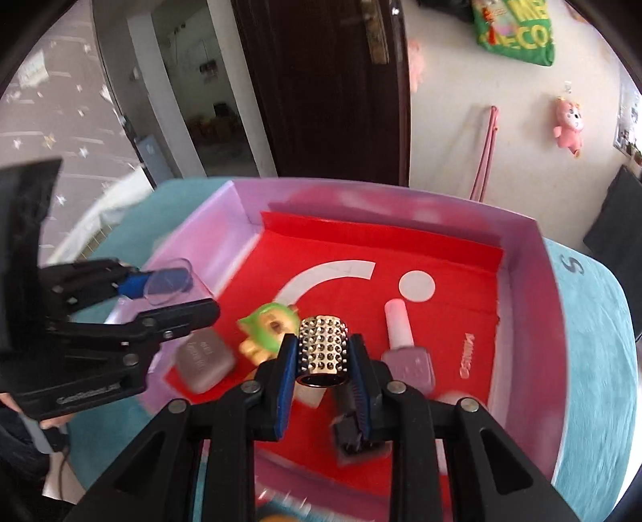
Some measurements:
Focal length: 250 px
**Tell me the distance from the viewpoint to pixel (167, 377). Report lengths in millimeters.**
176

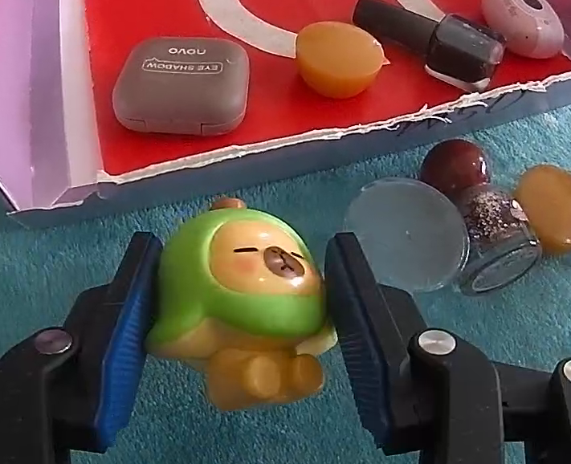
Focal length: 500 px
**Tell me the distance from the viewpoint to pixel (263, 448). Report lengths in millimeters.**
128

